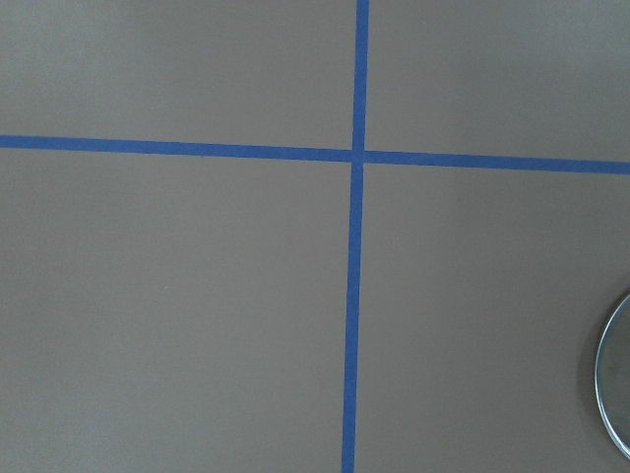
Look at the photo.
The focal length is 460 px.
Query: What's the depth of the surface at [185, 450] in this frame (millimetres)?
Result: 354 mm
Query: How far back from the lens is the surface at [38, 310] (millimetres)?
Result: 354 mm
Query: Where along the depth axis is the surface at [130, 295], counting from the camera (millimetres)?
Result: 356 mm
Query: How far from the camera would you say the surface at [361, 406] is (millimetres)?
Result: 359 mm
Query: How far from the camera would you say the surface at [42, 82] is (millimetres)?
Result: 360 mm
